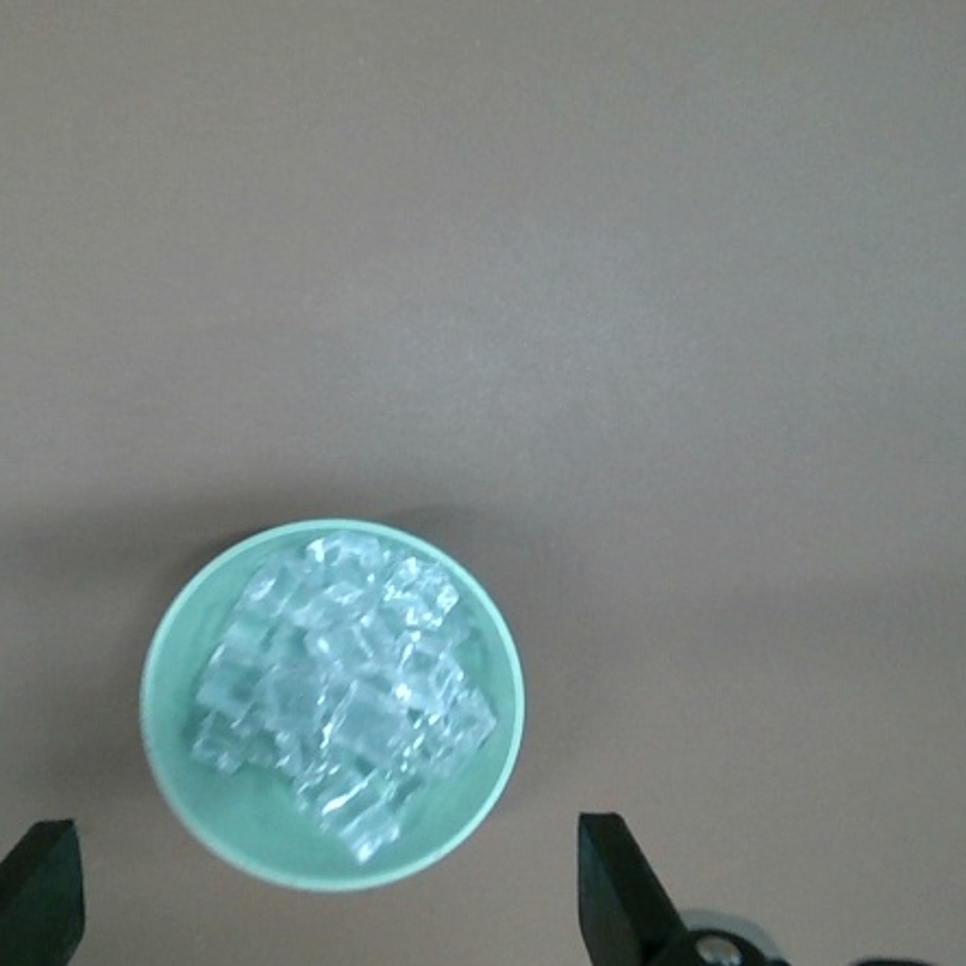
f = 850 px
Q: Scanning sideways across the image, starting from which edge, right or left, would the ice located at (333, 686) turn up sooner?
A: left
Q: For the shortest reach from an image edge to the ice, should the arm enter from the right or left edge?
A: left
